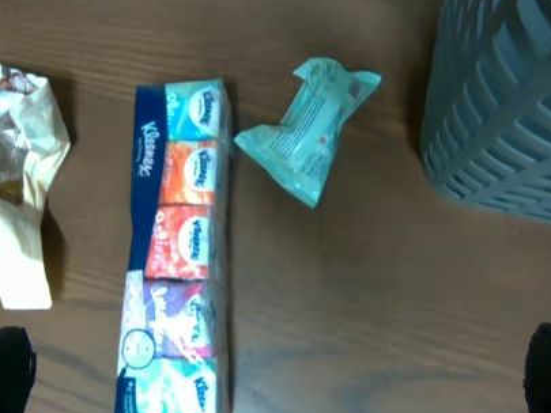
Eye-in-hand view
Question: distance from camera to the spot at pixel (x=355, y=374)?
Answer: 14.0 in

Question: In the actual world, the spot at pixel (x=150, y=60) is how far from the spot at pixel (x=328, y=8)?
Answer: 7.1 in

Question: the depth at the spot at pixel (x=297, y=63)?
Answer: 16.5 in

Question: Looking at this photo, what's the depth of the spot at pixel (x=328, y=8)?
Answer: 17.0 in

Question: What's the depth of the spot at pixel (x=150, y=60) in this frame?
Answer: 16.7 in

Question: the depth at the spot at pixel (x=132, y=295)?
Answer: 12.3 in

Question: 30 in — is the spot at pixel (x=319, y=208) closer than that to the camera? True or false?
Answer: True

